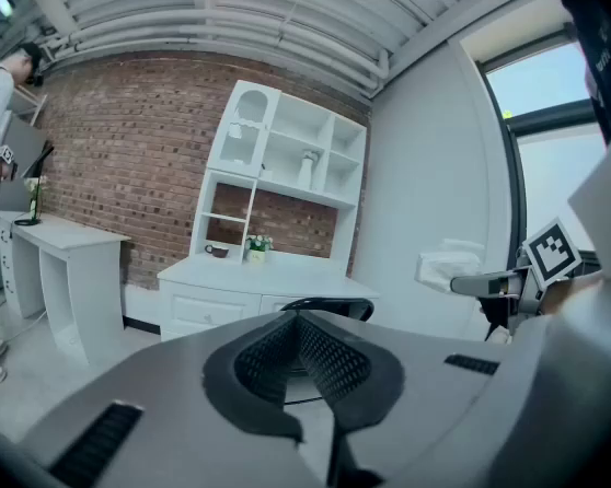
Estimate the camera's range to the spot at column 379, row 125. Tell me briefly.
Close to 135.5 cm.
What depth would a depth sensor at the camera report for the spot at column 237, row 222? Tell me briefly.
Approximately 114.0 cm.
Which is closer to where the photo was taken from, the spot at column 186, row 282 or the spot at column 421, row 161? Tell me briefly.
It's the spot at column 186, row 282.
Please tell me the depth of the spot at column 262, row 254 as seen from the camera. Tell me briefly.
Roughly 104.0 cm.
Q: distance between the spot at column 379, row 125 and the spot at column 186, row 282? Tell me briefly.
Just about 196.3 cm.
